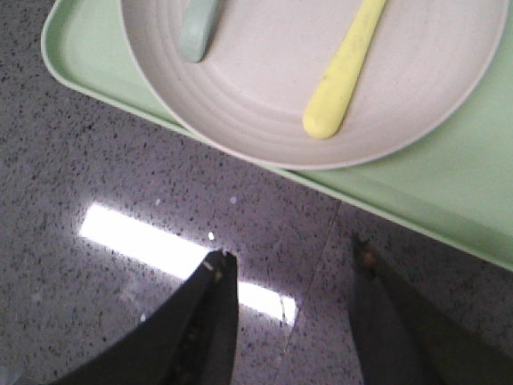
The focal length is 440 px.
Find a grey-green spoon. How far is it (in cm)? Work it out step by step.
Location: (203, 11)
Opposite edges: (189, 2), (219, 12)
Apparent span = sqrt((219 - 189)^2 + (12 - 2)^2) = 32 px
Physical span: about 1.9 cm
Depth = focal length * physical span / apparent span = 440 * 1.9 / 32 = 26.1 cm
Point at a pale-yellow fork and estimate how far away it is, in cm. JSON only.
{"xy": [357, 46], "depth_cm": 26.8}
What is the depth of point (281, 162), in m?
0.24
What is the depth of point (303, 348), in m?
0.26
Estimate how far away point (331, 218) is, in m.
0.26
